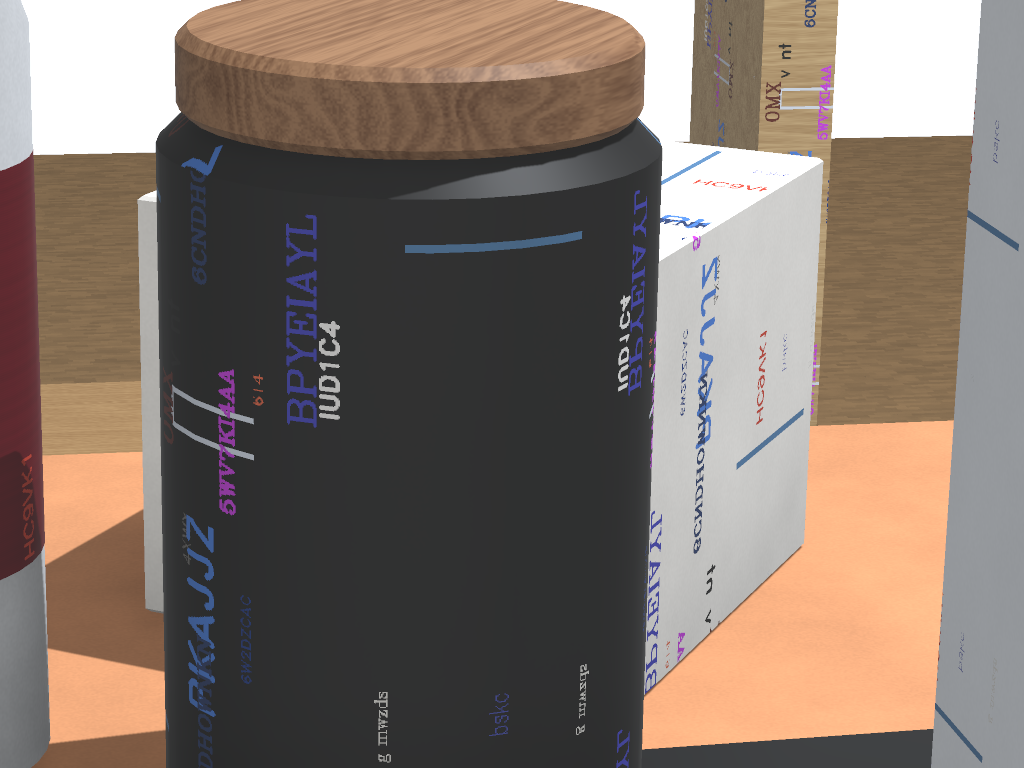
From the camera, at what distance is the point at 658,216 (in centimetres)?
50.4

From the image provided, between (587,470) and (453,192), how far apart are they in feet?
0.184

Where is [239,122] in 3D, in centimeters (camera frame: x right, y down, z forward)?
(-4.4, -4.2, 47.5)

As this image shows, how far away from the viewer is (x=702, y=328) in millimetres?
591

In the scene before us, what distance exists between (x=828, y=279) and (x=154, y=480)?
3.678 m

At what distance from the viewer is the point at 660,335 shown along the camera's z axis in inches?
22.43

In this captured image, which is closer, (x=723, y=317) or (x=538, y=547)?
(x=538, y=547)

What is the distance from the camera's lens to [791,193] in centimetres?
63.2

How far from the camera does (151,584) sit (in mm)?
627

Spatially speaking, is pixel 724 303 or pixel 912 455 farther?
pixel 912 455

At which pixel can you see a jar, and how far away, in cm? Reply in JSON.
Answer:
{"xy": [406, 385], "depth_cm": 47.4}

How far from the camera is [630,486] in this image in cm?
50.5

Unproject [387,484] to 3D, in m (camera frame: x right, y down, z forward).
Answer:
(-0.020, 0.016, 0.479)

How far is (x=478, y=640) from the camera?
19.26 inches

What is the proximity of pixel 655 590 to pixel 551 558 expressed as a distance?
99 mm

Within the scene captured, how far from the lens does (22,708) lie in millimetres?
545

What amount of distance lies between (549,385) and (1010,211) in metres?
0.083

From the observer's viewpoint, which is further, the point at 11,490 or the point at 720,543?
the point at 720,543
